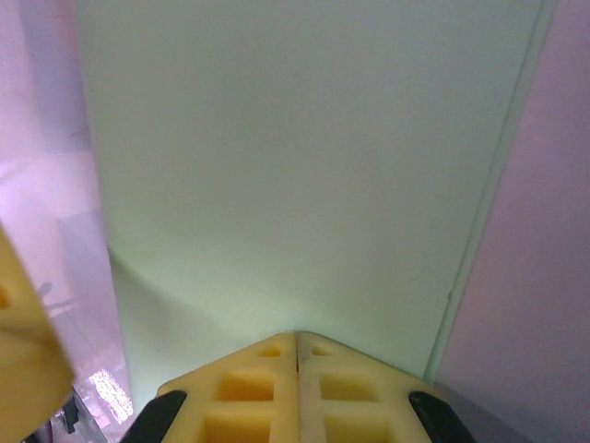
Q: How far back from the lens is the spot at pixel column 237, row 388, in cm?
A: 7.3 cm
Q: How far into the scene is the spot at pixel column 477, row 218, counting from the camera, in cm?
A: 5.7 cm
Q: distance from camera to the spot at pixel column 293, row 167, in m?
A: 0.079 m
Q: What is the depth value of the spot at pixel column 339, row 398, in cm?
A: 7.3 cm
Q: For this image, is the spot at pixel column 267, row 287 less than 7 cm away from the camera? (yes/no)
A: No
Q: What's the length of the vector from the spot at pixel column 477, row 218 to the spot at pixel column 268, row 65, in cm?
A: 5.1 cm
